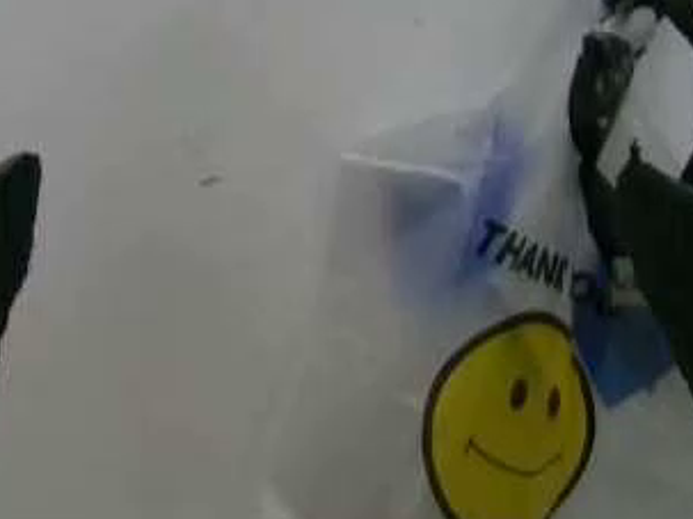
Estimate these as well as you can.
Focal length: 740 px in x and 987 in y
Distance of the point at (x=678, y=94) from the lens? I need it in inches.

Its depth is about 20.0 in.

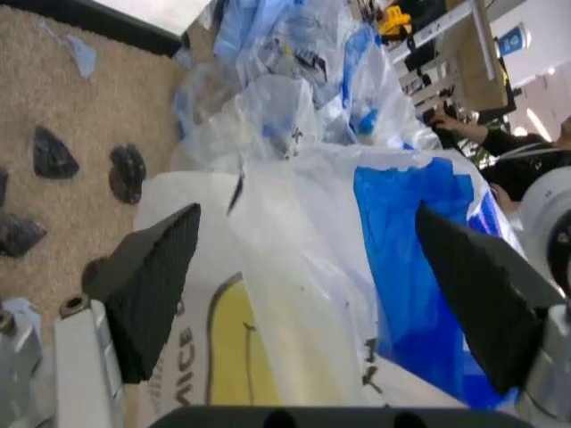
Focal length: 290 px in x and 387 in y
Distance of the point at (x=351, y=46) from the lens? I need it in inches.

Its depth is about 29.4 in.

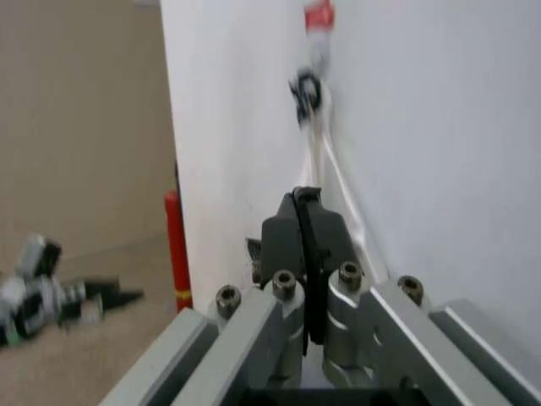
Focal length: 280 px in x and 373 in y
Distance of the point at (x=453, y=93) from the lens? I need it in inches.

Its depth is about 10.5 in.

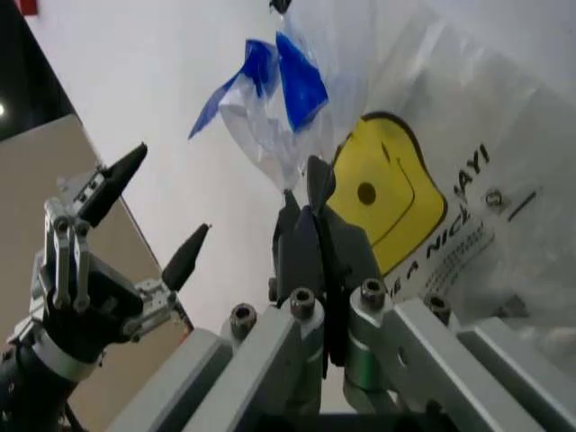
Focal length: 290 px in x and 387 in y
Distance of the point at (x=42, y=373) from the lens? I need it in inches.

Its depth is about 8.7 in.

